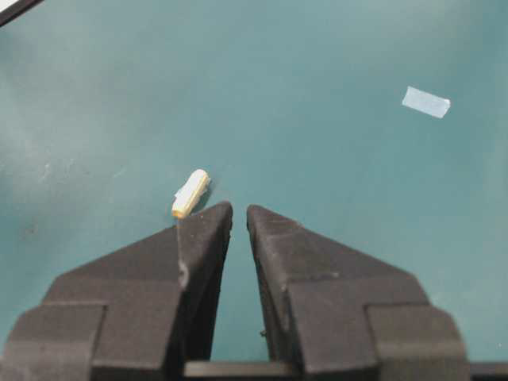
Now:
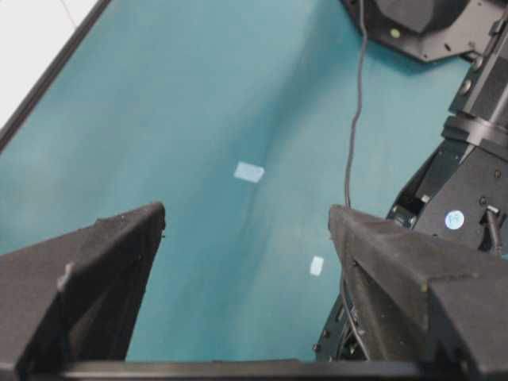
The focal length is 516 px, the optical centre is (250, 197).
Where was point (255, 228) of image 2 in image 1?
[446, 188]
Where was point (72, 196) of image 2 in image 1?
[126, 96]
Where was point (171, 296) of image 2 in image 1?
hidden
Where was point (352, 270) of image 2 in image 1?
on the gripper
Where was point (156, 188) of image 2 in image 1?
[271, 104]
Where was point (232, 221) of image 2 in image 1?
[404, 170]
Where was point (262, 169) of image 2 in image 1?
[447, 101]
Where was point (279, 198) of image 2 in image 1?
[481, 146]
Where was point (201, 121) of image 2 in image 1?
[342, 27]
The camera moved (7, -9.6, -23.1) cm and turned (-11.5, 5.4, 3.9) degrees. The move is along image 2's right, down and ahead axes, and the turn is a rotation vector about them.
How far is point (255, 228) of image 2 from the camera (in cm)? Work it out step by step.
Same point in image 1: (446, 188)
Lens distortion: small
Without the rotation = (446, 188) rotated by (11.5, -5.4, -3.9) degrees = (392, 73)
Disparity in y = 73 - 228 = -155 px
Pixels from centre = 73 - 197 = -124 px
Depth = (focal length * move down - pixels from centre * move ahead) / disparity = (516 * (-9.6) - (-124) * (-23.1)) / (-155) = (-4953.6 - 2864.4) / (-155) = -7818 / (-155) = 50.4 cm
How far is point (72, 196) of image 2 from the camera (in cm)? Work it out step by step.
Same point in image 1: (126, 96)
Lens distortion: small
Without the rotation = (126, 96) rotated by (11.5, -5.4, -3.9) degrees = (53, -11)
Disparity in y = -11 - 196 = -207 px
Pixels from centre = -11 - 197 = -208 px
Depth = (focal length * move down - pixels from centre * move ahead) / disparity = (516 * (-9.6) - (-208) * (-23.1)) / (-207) = (-4953.6 - 4804.8) / (-207) = -9758.4 / (-207) = 47.1 cm
